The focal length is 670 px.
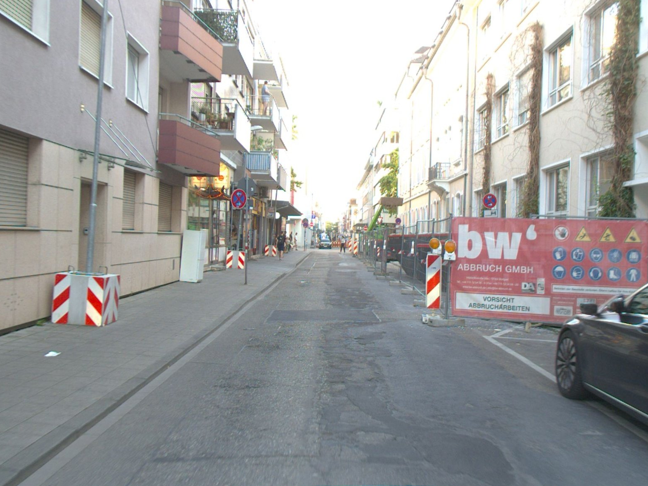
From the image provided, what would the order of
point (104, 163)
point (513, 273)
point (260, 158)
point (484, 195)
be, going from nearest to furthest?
point (513, 273), point (104, 163), point (484, 195), point (260, 158)

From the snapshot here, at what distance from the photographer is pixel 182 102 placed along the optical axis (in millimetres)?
20711

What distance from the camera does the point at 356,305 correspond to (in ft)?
52.5

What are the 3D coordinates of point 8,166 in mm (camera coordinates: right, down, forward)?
(-4547, -1055, 9842)

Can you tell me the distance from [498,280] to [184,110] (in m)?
12.2

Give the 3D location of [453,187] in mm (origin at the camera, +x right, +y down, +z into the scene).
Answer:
(7472, -3046, 38687)

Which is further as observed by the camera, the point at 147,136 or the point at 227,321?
the point at 147,136

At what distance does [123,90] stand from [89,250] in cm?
331

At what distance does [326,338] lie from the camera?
1074 centimetres

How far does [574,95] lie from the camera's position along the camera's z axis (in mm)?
19759

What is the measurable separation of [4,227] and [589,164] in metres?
15.5

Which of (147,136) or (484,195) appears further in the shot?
(484,195)

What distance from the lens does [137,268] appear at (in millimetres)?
15745

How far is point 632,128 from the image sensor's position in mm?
15741

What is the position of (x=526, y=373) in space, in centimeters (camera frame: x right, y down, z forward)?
(248, 152, 816)

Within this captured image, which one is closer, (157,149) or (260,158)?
(157,149)

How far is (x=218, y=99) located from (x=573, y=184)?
14411 mm

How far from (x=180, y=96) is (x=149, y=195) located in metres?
5.22

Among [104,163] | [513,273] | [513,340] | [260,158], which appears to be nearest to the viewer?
[513,340]

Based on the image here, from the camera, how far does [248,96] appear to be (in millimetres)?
35240

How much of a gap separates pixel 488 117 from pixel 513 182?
5032 millimetres

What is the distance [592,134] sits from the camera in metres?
18.4

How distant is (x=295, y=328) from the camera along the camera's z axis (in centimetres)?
1196
